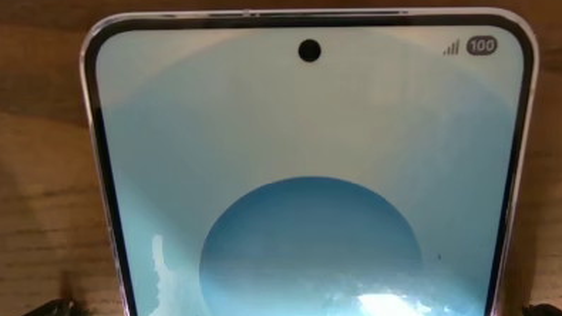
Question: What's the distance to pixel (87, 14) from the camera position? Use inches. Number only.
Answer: 3.0

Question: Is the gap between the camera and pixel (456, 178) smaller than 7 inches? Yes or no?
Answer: yes

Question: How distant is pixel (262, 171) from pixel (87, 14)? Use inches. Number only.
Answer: 1.5

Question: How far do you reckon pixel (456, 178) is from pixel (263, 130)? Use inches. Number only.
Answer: 1.3

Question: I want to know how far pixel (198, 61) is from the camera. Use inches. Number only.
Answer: 2.9

